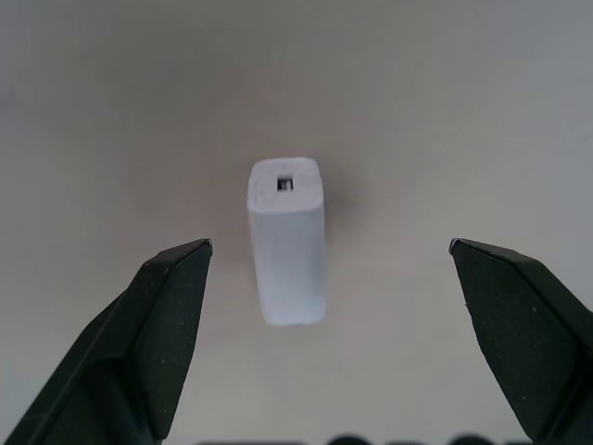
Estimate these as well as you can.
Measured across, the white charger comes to 0.02 metres.
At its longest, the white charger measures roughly 0.06 metres.
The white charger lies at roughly 0.11 metres from the camera.
